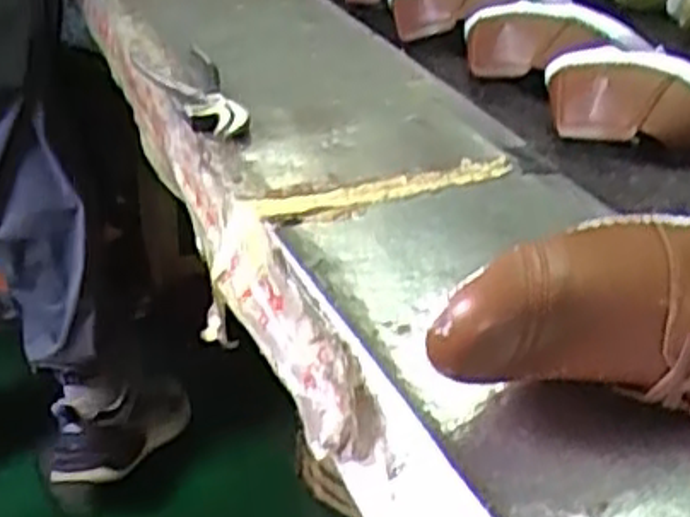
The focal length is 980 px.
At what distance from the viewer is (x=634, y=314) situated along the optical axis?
41.2cm

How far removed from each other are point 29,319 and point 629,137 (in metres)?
0.81

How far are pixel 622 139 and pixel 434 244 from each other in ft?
0.82

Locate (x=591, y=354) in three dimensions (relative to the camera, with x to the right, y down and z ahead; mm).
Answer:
(108, 42, 426)

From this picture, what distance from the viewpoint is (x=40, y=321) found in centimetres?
124.7

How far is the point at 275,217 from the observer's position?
0.62 meters

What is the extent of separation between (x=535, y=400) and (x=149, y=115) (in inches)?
17.44

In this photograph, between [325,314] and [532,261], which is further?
[325,314]

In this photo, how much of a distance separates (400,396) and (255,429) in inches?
32.98

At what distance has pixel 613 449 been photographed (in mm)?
440

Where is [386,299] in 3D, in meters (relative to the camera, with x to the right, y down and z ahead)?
(0.023, 0.023, 0.543)

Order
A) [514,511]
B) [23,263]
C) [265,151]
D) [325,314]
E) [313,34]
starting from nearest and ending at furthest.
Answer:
[514,511]
[325,314]
[265,151]
[313,34]
[23,263]

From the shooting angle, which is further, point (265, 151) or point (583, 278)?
point (265, 151)

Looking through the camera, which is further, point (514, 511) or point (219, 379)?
point (219, 379)

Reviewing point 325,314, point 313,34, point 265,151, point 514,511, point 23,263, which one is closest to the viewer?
point 514,511

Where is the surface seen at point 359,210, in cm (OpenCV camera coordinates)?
(0.9, -3.0, 62.6)

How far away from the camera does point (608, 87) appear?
2.489 ft

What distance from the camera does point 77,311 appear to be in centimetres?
120.0

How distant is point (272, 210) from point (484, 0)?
0.39m

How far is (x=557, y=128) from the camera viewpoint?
0.77 m

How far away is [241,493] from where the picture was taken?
127.3 cm

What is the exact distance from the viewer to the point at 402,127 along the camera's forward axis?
2.377ft

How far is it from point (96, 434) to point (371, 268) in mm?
777
